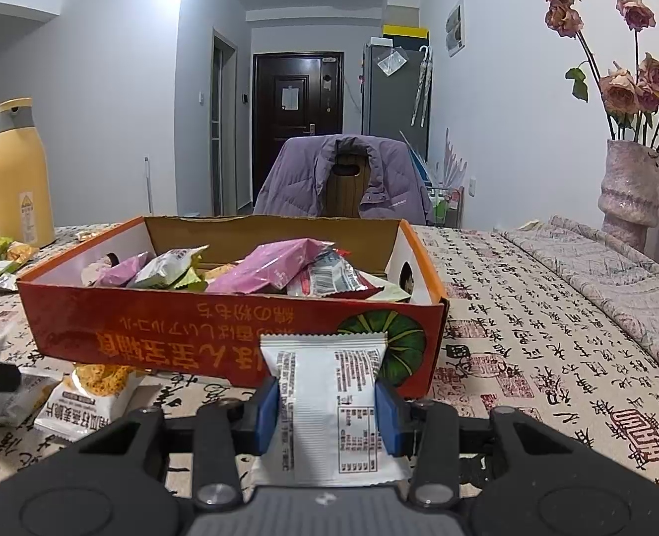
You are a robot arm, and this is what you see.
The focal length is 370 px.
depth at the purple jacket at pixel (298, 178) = 122 centimetres
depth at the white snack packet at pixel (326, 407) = 13 centimetres
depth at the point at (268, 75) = 432 centimetres
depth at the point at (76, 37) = 217 centimetres
